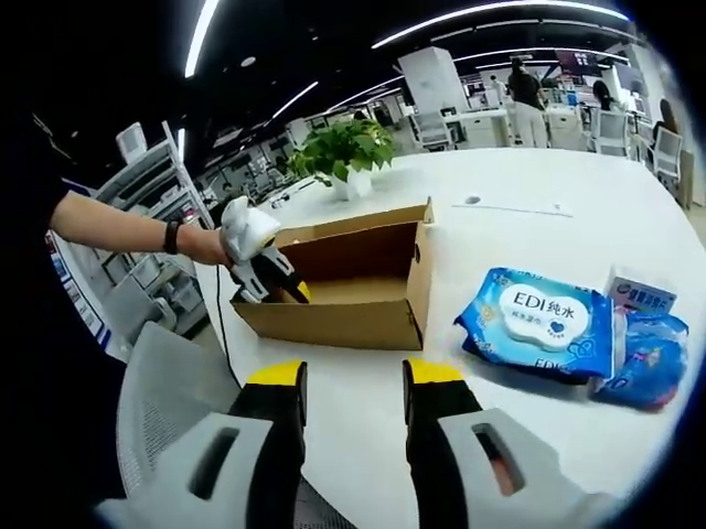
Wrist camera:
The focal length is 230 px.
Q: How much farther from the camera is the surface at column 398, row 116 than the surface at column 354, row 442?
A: Around 474.4 centimeters, I think.
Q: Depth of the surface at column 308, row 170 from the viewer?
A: 75.7 centimeters, roughly.
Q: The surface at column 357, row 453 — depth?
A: About 17.1 centimeters.
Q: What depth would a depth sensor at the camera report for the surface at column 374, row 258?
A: Approximately 38.9 centimeters.
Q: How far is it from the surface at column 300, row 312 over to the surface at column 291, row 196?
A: Looks like 131.0 centimeters.
